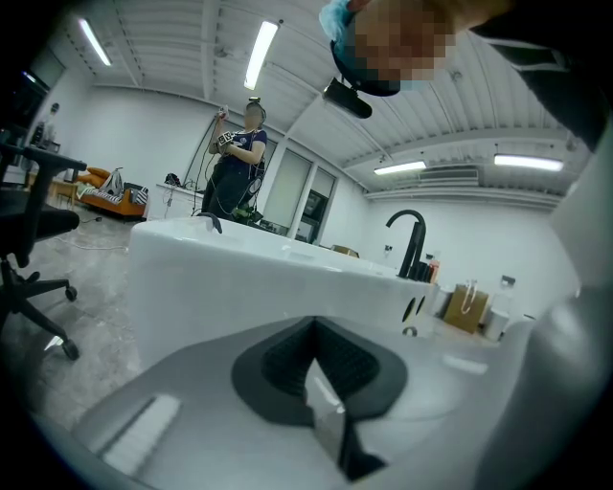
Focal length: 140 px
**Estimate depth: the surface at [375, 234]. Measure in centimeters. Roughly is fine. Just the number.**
381

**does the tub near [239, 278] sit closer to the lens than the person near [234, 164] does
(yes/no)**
Yes.

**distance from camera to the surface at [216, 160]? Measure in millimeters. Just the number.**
2313

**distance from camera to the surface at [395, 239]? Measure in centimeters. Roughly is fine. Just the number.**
332

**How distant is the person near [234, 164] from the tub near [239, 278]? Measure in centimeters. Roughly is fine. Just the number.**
118

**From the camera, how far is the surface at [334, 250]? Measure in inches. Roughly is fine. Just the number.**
117

